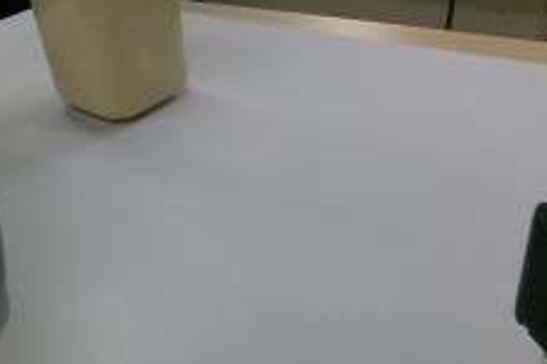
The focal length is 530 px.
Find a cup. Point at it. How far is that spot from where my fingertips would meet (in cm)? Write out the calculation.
Where the fingertips would meet: at (253, 215), depth: about 11.2 cm
Cup: at (106, 1), depth: about 32.9 cm
Ahead = object depth - fingertip depth = 32.9 - 11.2 = 21.7 cm
Right of the fingertips: about -7.4 cm
Down from the fingertips: about -12.0 cm
Total distance = sqrt(ahead^2 + right^2 + down^2) = sqrt(21.7^2 + (-7.4)^2 + (-12.0)^2) = 25.9 cm
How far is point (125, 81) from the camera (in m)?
0.361
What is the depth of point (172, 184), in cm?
30.9
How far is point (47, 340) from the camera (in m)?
0.223
